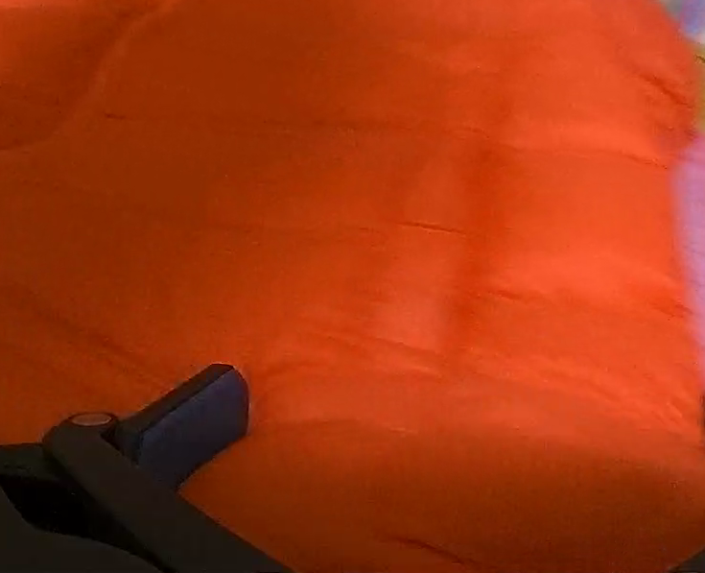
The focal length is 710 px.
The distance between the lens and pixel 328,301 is 174 mm.
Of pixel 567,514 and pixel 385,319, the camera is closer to pixel 567,514.
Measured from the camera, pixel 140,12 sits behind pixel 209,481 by 168 mm.
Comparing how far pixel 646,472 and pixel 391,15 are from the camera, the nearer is pixel 646,472.
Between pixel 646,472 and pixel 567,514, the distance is 17 mm.
